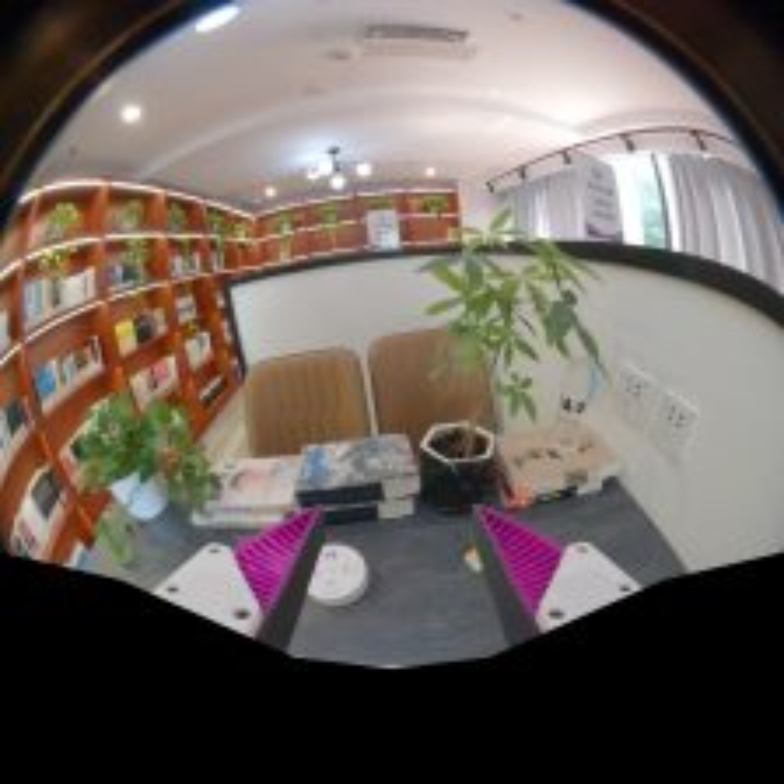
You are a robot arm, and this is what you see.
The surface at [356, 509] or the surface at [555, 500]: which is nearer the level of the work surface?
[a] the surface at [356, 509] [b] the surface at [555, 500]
[b]

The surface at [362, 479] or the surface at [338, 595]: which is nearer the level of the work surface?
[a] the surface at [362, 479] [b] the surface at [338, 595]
[b]

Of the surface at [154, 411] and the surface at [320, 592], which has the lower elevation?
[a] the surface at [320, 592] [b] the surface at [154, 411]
[a]

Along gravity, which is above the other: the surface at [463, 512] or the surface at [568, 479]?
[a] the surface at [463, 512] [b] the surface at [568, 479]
[b]

